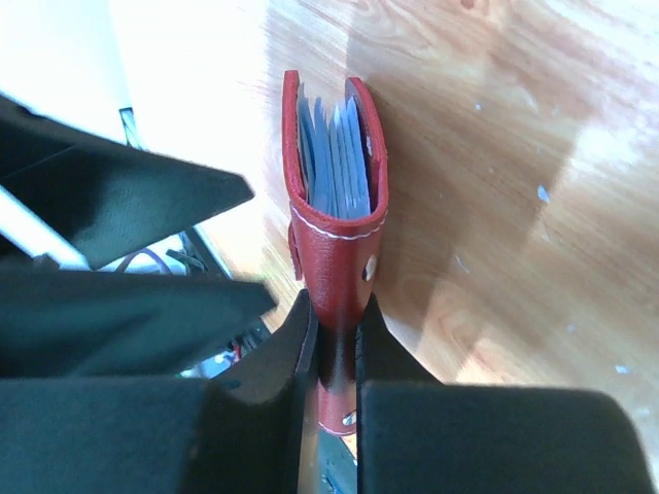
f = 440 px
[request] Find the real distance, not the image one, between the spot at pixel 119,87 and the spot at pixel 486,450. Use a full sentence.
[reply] Measured point to point, the spot at pixel 119,87 and the spot at pixel 486,450 are 60.4 cm apart.
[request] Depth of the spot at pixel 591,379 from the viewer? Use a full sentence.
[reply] From the viewpoint of this photo, the spot at pixel 591,379 is 11.2 cm away.
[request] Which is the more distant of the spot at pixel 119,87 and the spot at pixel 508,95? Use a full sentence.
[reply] Comparing the spot at pixel 119,87 with the spot at pixel 508,95, the object at greater depth is the spot at pixel 119,87.
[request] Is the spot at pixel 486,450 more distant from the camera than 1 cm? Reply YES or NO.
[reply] YES
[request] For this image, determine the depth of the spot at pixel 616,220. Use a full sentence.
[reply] In camera coordinates, the spot at pixel 616,220 has a depth of 9.3 cm.
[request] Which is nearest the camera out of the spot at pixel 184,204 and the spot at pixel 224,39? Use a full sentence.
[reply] Between the spot at pixel 184,204 and the spot at pixel 224,39, the one closer to the camera is the spot at pixel 184,204.
